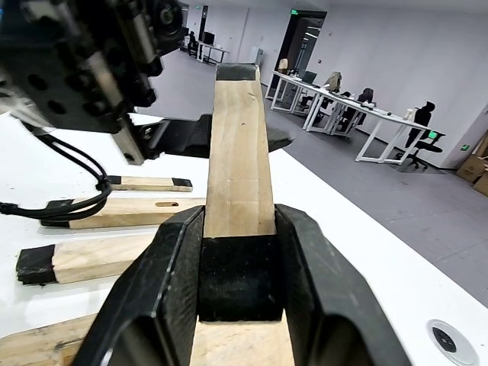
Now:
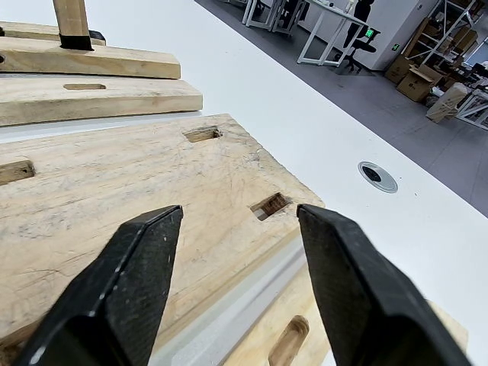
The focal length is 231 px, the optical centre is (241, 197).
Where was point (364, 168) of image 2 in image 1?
[434, 329]
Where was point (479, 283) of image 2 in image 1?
out of view
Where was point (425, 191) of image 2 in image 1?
out of view
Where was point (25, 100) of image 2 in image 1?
[129, 257]
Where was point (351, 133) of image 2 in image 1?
[417, 277]
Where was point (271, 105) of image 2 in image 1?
hidden
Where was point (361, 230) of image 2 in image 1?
on the gripper
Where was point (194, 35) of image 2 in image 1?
hidden
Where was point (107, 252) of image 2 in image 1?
on the gripper
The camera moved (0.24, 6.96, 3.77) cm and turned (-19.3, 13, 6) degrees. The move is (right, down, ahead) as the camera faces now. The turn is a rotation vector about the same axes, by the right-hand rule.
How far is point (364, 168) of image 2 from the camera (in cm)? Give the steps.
In image 1: (434, 329)
Lens distortion: small
Corrected for the turn = (434, 329) rotated by (19.3, -13, -6) degrees = (351, 216)
Parallax in y = 216 - 168 = 48 px
Pixels from centre = 216 - 197 = 19 px
Depth = (focal length * move down - pixels from centre * move ahead) / parallax = (231 * 6.96 - 19 * 3.77) / 48 = (1607.76 - 71.63) / 48 = 1536.13 / 48 = 32.0 cm
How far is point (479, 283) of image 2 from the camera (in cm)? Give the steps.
In image 1: out of view, so can't triangulate
Depth by eye: about 23.4 cm
